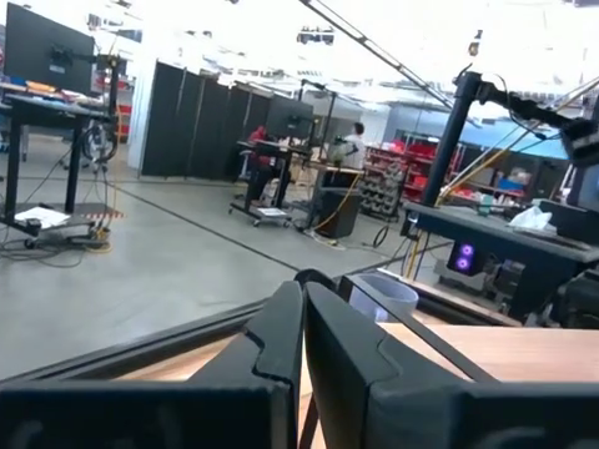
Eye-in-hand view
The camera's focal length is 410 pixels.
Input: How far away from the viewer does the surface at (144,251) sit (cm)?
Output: 348 cm.
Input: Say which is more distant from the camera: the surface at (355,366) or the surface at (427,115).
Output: The surface at (427,115).
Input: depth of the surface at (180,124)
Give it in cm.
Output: 577 cm.
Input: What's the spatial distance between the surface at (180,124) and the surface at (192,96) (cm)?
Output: 44 cm.
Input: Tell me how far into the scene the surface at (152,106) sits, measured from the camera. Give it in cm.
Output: 546 cm.
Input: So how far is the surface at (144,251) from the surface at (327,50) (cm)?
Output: 381 cm.
